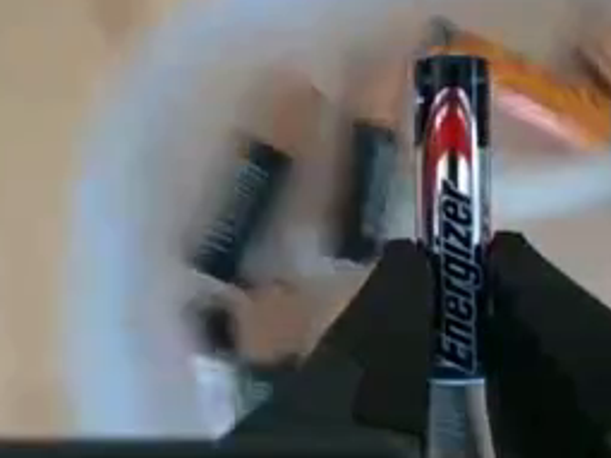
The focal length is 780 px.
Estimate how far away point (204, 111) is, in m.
0.197
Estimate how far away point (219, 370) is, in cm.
19.3
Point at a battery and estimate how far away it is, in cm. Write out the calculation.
Position in the image: (449, 75)
Opposite edges: (452, 56), (452, 382)
Size in pixels = 382 - 56 = 326 px
Real size ≈ 4.1 cm
Depth = focal length · real size / size in pixels = 780 · 4.1 / 326 = 9.8 cm
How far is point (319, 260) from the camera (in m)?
0.197
